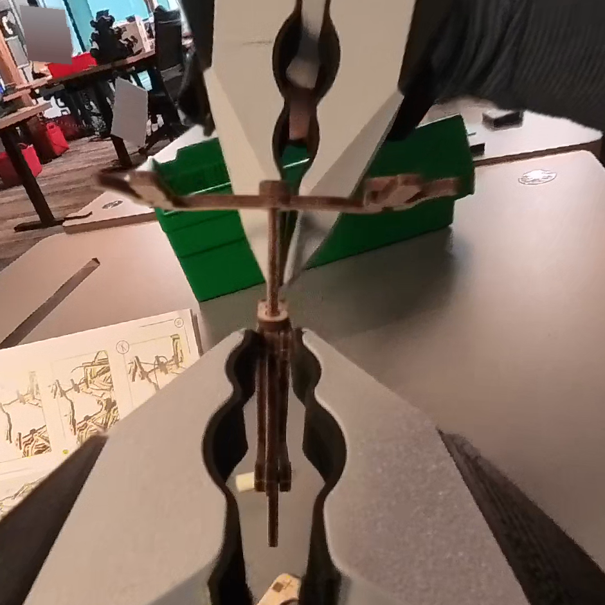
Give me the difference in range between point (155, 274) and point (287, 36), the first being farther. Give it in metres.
0.418
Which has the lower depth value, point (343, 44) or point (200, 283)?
point (343, 44)
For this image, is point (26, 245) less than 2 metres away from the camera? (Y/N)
N
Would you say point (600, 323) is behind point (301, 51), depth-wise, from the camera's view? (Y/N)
Y
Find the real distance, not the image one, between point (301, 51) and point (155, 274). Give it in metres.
0.425
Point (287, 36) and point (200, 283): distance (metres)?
0.342
